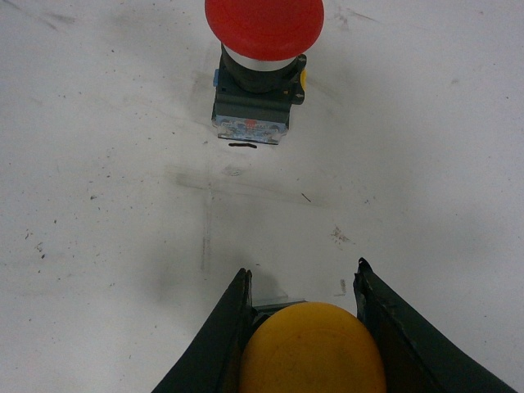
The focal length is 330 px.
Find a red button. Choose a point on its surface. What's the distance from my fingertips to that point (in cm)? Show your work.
Where the fingertips would meet: pixel (288, 273), depth: about 10.0 cm
Red button: pixel (266, 30), depth: about 10.1 cm
Ahead = object depth - fingertip depth = 10.1 - 10.0 = 0.1 cm
Right of the fingertips: about -0.7 cm
Down from the fingertips: about -7.5 cm
Distance = sqrt(ahead^2 + right^2 + down^2) = sqrt(0.1^2 + (-0.7)^2 + (-7.5)^2) = 7.5 cm
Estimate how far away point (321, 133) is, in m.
0.175
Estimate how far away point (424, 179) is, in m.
0.176
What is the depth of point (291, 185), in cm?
16.7
